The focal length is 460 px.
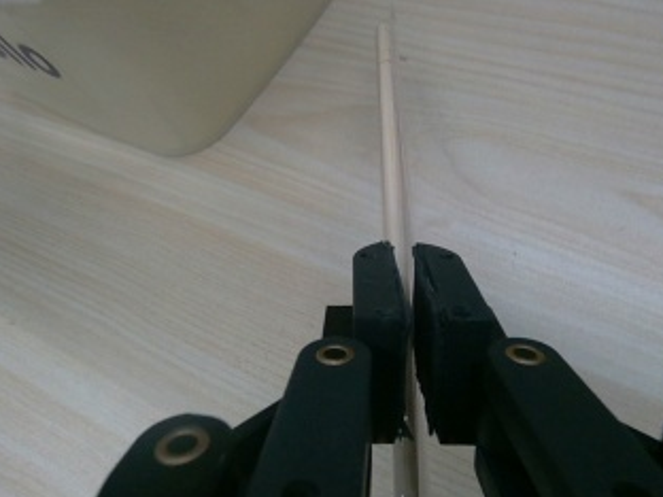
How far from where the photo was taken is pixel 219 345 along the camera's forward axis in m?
0.17

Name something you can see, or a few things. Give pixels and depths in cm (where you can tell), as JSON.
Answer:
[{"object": "thin wooden stick", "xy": [394, 145]}, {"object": "cream tub", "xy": [158, 69], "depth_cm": 17.1}, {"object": "bench", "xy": [602, 156], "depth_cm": 17.3}]

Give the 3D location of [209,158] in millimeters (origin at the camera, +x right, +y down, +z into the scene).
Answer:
(-54, -40, 209)

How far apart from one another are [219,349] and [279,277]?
0.03 metres

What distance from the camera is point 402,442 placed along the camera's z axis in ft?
0.27

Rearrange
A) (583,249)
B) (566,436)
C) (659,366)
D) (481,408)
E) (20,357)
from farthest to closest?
(20,357) → (583,249) → (659,366) → (481,408) → (566,436)

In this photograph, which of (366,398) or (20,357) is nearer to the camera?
(366,398)

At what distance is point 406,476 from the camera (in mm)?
80

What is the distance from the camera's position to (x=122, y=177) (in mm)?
213

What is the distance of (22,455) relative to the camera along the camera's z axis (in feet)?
0.54

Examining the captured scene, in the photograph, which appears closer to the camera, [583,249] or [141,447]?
[141,447]

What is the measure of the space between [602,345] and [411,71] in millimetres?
141

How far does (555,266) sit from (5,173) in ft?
0.81

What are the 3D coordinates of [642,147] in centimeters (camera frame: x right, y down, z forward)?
(12.1, -3.9, 17.1)

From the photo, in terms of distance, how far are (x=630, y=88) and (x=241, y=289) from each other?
0.18 metres

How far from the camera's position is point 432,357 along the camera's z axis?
7.7cm

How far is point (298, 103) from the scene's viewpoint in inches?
8.44

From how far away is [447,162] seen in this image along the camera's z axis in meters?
0.18
